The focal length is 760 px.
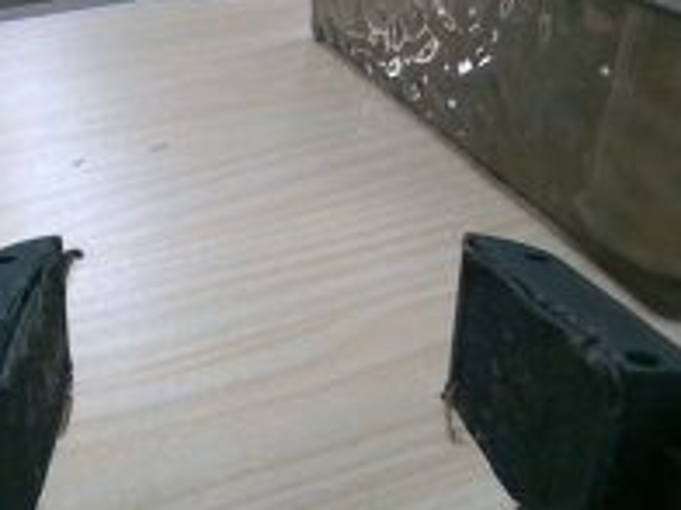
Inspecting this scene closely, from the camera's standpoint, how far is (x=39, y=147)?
300 millimetres

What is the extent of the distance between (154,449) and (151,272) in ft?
0.237

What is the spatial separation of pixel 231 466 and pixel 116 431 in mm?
30

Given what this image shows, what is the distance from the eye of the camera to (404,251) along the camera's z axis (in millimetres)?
253

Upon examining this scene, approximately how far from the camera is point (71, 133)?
312 mm

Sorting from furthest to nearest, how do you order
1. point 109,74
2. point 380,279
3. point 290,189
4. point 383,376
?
point 109,74 → point 290,189 → point 380,279 → point 383,376

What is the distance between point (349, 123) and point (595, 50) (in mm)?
117

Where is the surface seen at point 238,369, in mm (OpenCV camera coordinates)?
(-28, 31, 202)

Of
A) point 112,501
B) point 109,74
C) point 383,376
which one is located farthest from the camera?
point 109,74

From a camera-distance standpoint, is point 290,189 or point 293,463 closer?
point 293,463

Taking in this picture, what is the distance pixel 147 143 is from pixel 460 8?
13.3cm

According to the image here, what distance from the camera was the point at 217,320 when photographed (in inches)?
8.58

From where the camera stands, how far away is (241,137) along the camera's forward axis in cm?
31.5

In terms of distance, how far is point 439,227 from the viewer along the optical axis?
266mm

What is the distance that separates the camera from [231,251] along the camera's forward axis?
0.247 metres

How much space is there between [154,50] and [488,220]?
214 mm

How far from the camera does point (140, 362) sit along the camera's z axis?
0.660ft

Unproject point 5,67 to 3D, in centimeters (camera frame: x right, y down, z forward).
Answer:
(-17.6, -9.9, 37.1)

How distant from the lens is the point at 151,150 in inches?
11.86

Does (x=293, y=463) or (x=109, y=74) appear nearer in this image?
(x=293, y=463)

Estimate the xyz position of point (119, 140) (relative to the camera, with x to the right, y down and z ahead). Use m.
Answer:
(-0.093, -0.049, 0.308)

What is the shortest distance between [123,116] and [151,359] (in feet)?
0.526
